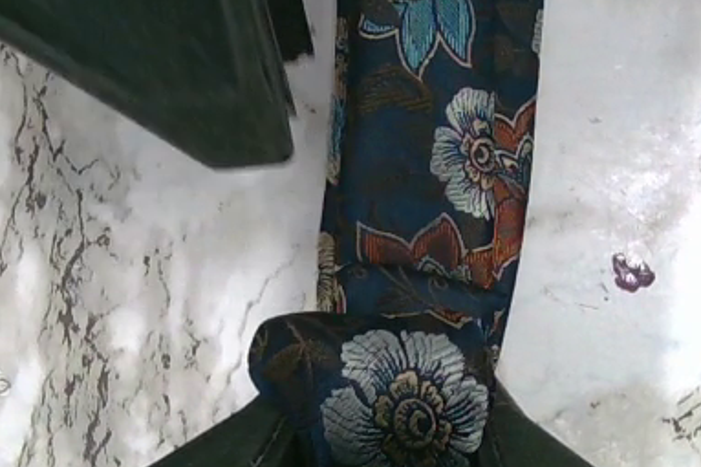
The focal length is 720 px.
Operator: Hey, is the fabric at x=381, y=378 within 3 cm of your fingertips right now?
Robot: No
